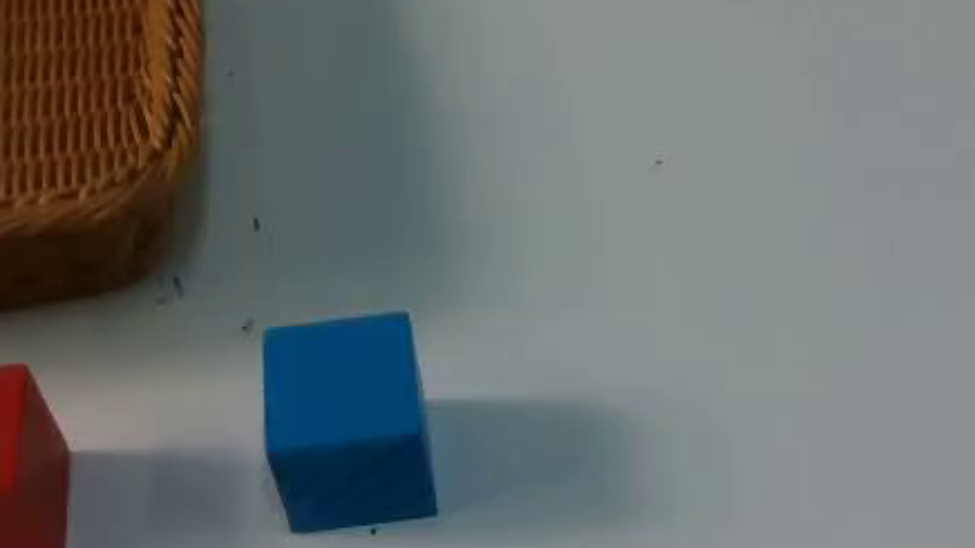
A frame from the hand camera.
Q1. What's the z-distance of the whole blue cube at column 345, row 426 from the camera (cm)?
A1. 42.5

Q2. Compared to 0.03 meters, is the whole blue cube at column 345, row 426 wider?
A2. yes

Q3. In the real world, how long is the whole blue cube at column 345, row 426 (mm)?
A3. 69

